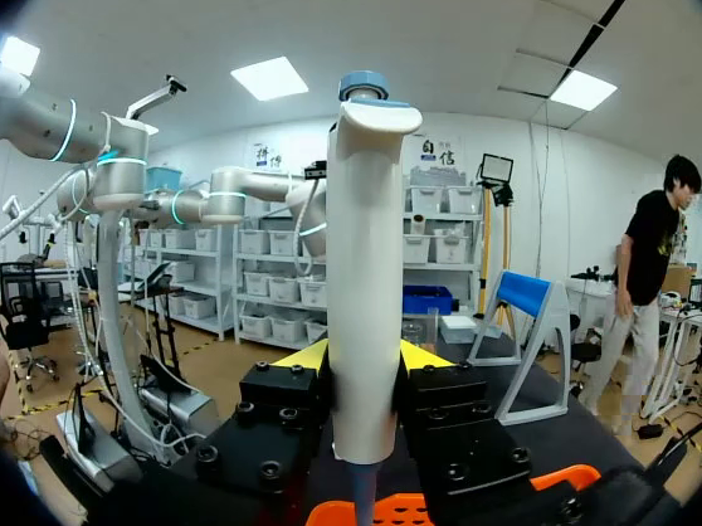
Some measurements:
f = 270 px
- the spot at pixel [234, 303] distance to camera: 2.55 m
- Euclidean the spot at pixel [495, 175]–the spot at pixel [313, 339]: 2.13 m
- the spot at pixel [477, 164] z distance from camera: 2.48 m
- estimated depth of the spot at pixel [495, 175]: 1.79 m
